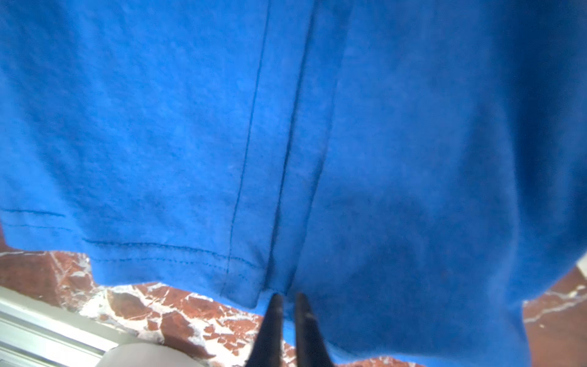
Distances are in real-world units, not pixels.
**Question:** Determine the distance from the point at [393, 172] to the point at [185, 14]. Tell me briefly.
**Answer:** My estimate is 0.090 meters.

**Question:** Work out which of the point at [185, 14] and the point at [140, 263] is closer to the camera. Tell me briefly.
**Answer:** The point at [185, 14] is in front.

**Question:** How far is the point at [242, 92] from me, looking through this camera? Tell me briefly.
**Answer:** About 0.075 meters.

